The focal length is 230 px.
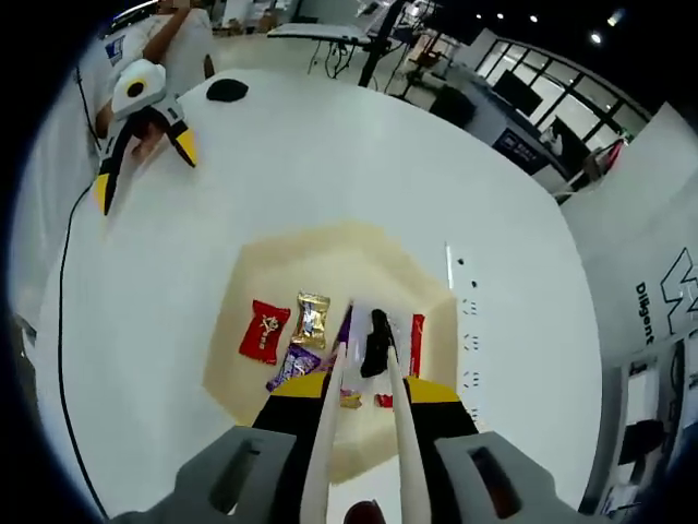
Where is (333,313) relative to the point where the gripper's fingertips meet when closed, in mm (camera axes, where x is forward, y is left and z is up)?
(65, 36, 21)

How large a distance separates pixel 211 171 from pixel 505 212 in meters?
0.510

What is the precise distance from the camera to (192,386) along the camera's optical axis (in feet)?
0.439

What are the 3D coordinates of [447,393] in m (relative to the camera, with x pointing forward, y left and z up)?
(0.085, -0.037, -0.052)

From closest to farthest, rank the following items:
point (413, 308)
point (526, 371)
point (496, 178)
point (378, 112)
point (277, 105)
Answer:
point (413, 308) < point (526, 371) < point (277, 105) < point (378, 112) < point (496, 178)

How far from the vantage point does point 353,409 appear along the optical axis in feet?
0.539

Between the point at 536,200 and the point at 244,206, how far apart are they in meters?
0.725

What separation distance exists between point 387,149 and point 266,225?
0.245 m

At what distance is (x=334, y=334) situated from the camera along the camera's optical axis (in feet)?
0.609

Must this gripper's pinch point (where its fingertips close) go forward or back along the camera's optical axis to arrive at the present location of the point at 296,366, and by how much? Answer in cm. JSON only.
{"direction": "forward", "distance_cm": 3.3}

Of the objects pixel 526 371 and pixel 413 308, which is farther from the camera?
pixel 526 371

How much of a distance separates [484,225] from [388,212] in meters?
0.183

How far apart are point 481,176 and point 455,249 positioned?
0.261 metres

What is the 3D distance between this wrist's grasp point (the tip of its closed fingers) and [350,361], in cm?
4.4

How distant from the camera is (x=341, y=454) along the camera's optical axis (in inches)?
5.17

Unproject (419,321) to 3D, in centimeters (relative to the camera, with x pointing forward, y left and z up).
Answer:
(20.2, -5.1, -4.4)

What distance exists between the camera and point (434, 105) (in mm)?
2082

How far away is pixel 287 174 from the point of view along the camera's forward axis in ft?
0.834

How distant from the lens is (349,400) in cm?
15.2

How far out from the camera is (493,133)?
5.053 ft

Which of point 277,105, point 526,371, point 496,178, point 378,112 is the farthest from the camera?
point 496,178

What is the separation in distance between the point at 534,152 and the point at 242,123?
223.1 centimetres

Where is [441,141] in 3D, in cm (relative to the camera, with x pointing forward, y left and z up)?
(43.1, -17.4, 29.2)

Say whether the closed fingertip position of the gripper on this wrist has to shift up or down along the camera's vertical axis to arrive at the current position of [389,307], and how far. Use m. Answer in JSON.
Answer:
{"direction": "up", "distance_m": 0.024}

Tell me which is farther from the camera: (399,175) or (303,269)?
(399,175)

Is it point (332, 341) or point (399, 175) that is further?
point (399, 175)

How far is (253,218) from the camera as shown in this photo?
8.48 inches
